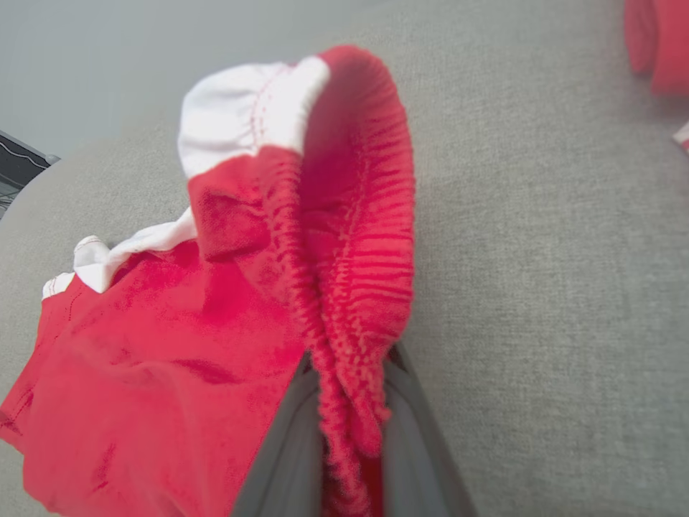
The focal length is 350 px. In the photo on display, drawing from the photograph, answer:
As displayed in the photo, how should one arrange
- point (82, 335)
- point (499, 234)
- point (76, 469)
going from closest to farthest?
point (499, 234) < point (76, 469) < point (82, 335)

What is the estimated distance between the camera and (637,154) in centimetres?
12.2

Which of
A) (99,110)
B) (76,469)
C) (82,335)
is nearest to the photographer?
(76,469)

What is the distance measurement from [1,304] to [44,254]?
0.075 metres

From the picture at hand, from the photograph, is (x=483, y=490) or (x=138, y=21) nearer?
(x=483, y=490)

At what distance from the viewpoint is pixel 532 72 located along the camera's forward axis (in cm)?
15.9

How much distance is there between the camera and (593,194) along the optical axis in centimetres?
12.3

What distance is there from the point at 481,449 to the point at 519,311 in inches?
1.81

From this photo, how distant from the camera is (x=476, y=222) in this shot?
139 mm

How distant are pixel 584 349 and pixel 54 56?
2.811 feet

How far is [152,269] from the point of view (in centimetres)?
19.7

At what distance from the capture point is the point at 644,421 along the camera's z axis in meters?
0.094

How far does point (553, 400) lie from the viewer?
10.5cm

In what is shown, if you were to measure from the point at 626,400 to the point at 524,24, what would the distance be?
18.0cm

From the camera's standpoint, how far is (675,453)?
8.8cm

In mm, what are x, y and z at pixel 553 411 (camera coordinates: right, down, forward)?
(63, 46, 104)

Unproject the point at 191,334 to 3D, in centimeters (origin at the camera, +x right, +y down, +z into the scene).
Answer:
(-7.2, 3.6, 16.8)

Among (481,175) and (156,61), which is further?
(156,61)

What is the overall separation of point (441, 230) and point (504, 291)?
35 mm

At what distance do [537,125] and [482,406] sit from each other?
0.114 m

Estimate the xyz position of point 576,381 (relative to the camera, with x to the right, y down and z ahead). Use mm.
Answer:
(70, 37, 104)

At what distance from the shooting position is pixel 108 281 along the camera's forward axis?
0.691 ft
